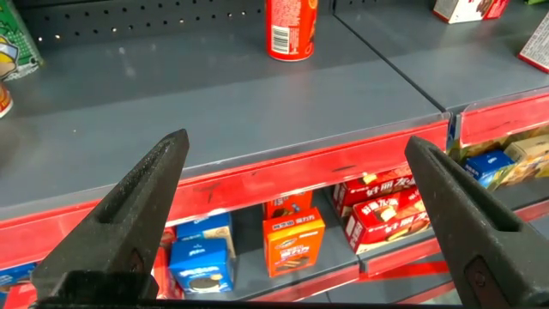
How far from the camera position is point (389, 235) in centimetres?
60.9

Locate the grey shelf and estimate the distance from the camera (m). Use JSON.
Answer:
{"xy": [214, 102], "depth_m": 0.321}

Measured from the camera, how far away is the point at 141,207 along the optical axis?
0.280 ft

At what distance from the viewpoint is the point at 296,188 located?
11.17 inches

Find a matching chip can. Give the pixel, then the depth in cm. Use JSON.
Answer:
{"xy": [290, 27], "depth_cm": 34.4}

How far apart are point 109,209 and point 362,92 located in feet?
1.010

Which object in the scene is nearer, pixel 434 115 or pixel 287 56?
pixel 434 115

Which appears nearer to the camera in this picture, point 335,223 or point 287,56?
point 287,56

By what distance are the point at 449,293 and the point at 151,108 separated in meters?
1.146

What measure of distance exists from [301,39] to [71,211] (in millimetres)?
305

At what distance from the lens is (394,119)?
0.987 ft

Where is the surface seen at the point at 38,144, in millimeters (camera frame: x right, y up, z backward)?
(-229, 12, -277)

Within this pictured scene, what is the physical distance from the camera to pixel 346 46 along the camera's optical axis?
41.2 centimetres

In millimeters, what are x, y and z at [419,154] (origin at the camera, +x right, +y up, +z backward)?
(59, 1, -115)

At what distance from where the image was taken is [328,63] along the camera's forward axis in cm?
37.7

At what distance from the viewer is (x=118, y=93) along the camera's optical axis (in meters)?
0.334

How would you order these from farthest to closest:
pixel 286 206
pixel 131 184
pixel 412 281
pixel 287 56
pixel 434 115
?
pixel 412 281
pixel 286 206
pixel 287 56
pixel 434 115
pixel 131 184

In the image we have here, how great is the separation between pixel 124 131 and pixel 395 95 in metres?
0.300

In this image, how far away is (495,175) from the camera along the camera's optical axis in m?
0.644
